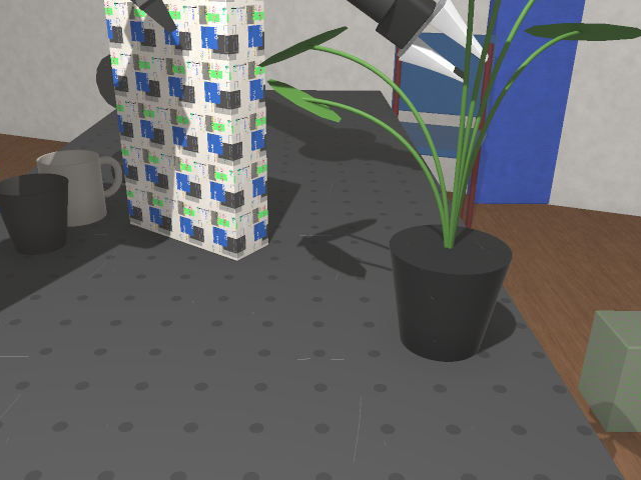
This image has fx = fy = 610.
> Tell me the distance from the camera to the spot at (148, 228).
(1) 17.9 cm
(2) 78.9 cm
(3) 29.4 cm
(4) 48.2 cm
2
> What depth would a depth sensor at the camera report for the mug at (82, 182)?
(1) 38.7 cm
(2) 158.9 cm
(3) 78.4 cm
3
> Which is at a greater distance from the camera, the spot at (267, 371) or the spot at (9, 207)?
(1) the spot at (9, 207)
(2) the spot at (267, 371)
1
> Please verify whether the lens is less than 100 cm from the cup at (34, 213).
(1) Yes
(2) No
1
